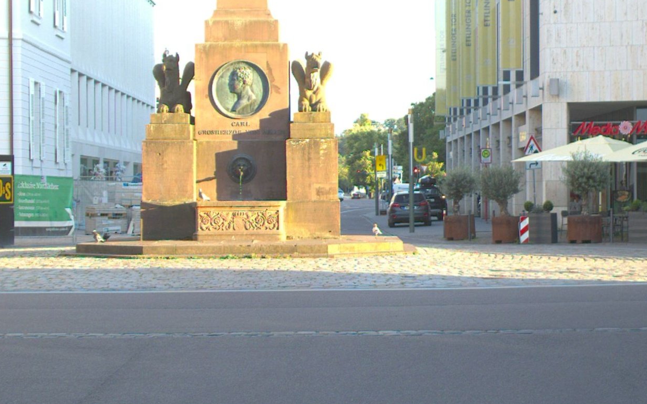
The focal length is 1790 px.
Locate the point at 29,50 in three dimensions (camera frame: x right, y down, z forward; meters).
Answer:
(-9.74, -4.96, 59.42)

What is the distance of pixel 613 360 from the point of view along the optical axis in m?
15.2

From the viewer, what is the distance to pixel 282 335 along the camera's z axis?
1741cm

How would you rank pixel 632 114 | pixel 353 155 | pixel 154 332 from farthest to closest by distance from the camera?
pixel 632 114, pixel 353 155, pixel 154 332

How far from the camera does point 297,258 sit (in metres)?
30.2

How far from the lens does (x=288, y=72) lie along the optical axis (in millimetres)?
33140

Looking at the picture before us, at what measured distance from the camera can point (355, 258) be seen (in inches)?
1184

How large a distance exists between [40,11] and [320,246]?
1234 inches

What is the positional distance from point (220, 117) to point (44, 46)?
28.9 m

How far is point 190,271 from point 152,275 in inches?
38.6

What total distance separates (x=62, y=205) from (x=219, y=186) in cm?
1983

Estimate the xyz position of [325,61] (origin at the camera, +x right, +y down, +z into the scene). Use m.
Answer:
(0.03, -2.61, 33.47)

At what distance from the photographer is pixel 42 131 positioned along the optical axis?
197ft

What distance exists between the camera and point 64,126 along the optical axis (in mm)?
64768

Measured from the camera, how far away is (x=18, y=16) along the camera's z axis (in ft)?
194

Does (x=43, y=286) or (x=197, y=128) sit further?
(x=197, y=128)

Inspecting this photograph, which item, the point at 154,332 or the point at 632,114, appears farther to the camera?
the point at 632,114

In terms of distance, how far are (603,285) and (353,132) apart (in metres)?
9.10

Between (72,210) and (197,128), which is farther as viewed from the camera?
(72,210)

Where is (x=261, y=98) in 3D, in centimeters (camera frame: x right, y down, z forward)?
(-114, -190, 3309)

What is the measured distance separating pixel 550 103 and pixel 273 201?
104 feet

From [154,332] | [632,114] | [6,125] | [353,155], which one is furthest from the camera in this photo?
[632,114]

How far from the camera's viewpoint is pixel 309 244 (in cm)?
3089
